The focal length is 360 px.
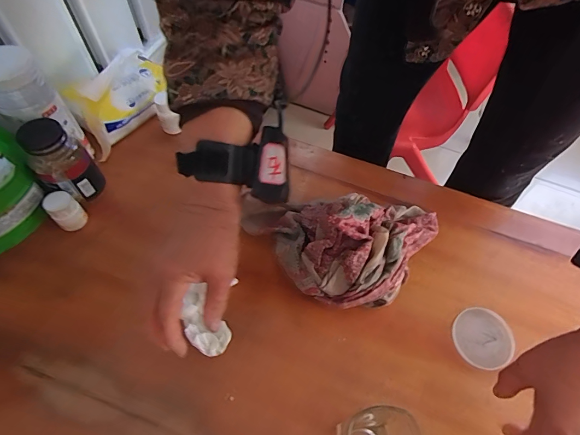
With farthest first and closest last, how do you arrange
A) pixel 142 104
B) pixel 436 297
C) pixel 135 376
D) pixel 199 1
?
pixel 142 104, pixel 436 297, pixel 135 376, pixel 199 1

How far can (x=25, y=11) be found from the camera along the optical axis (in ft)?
1.548

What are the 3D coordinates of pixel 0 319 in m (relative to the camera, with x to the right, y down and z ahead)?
(-0.326, 0.115, 0.429)

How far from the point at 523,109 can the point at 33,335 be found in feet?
2.248

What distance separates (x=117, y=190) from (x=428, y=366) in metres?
0.469

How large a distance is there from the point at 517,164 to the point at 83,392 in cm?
62.4

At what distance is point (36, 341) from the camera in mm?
420

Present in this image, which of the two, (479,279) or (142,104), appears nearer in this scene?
(479,279)

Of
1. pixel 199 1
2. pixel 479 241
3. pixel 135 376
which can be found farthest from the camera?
pixel 479 241

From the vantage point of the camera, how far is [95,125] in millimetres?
542

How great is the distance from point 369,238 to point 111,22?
1.767 feet

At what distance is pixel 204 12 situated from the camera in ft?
0.977

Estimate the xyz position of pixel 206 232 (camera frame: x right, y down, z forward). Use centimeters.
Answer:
(-7.3, 1.3, 32.6)

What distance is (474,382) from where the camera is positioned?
39.6cm

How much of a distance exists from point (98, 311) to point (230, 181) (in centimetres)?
25.2

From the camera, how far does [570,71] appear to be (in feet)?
1.376

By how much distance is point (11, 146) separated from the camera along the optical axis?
1.457ft

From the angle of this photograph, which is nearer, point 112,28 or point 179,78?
point 179,78

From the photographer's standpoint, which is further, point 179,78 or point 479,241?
point 479,241

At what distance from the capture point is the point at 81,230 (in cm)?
49.4

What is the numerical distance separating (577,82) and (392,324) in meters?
0.368

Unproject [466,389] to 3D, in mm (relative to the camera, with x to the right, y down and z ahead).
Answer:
(198, 192, 393)

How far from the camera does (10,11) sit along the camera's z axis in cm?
45.7
